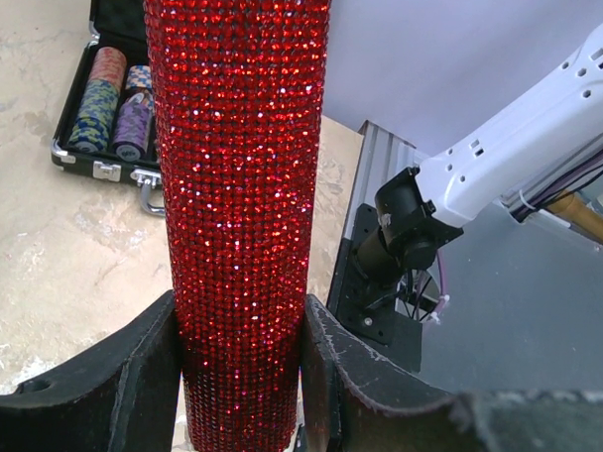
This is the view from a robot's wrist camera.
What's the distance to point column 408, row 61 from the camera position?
Estimated at 65.7 centimetres.

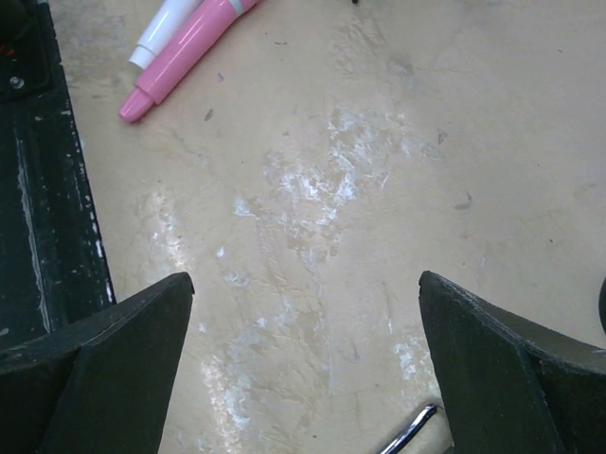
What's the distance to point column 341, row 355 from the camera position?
Estimated at 34.8 centimetres.

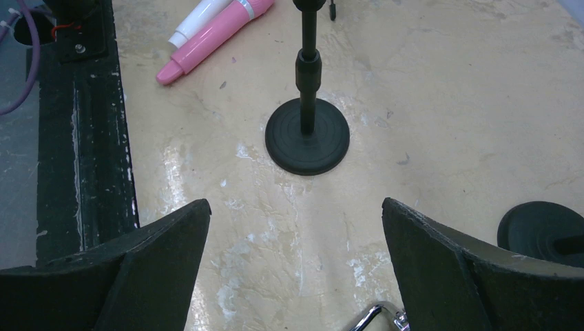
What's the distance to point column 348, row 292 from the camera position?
Estimated at 32.4 centimetres.

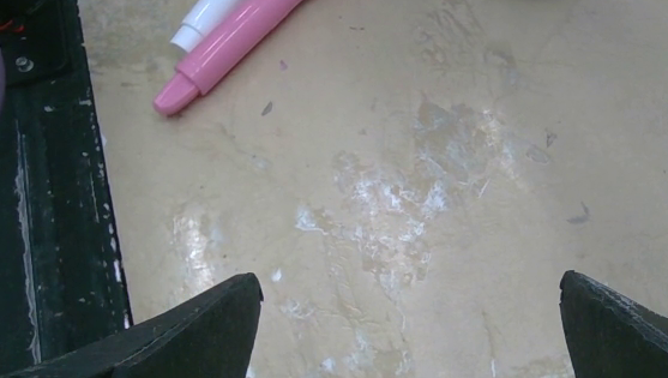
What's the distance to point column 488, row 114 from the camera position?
Estimated at 42.3 centimetres.

